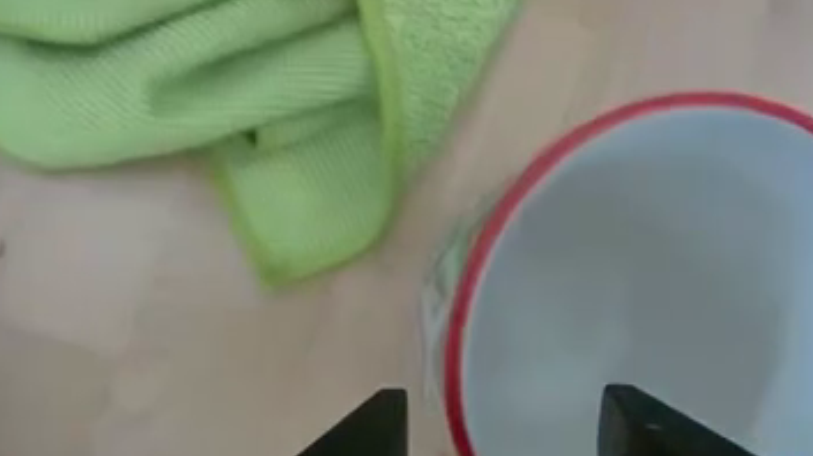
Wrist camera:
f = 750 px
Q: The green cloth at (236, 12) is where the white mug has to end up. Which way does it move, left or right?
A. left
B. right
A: A. left
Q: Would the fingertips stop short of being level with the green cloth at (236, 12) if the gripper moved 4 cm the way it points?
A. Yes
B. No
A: A. Yes
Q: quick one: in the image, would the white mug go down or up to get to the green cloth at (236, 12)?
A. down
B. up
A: B. up
